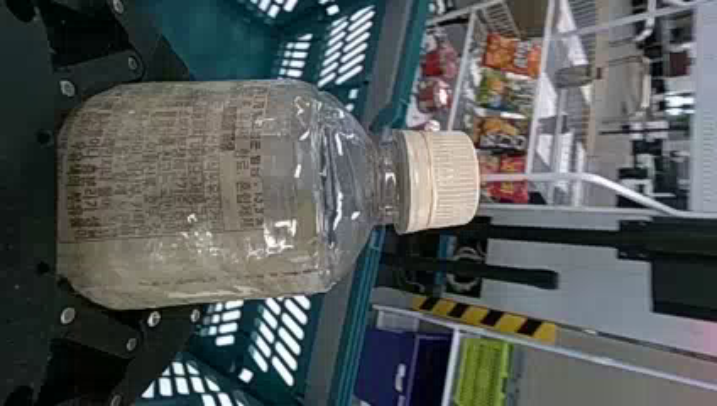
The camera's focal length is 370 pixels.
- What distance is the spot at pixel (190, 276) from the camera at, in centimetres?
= 11.5
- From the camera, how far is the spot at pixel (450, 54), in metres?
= 1.621
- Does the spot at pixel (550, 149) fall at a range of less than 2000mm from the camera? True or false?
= true
